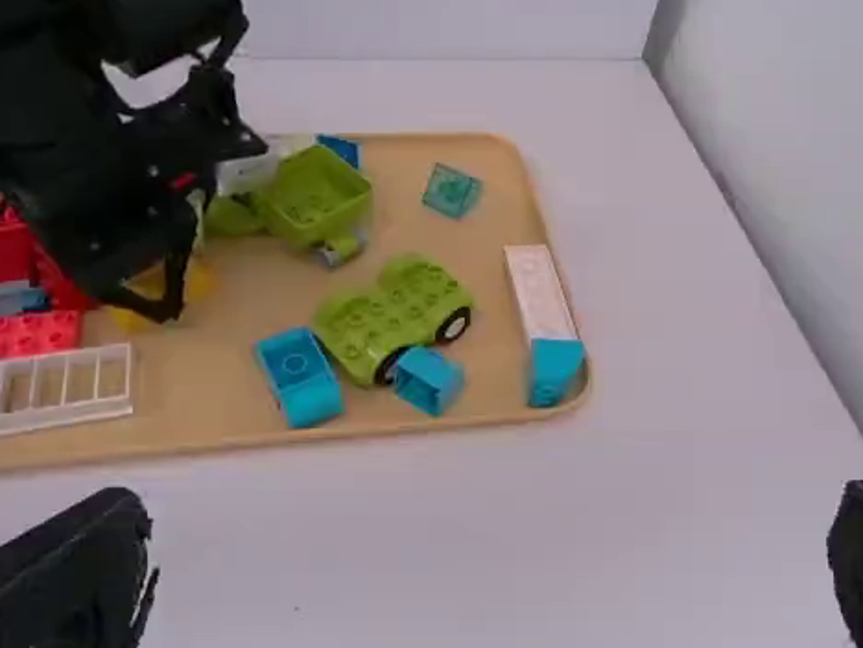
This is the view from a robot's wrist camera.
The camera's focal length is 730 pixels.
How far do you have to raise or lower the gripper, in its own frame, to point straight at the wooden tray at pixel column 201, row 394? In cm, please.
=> 18 down
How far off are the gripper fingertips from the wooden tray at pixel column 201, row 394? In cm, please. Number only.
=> 36
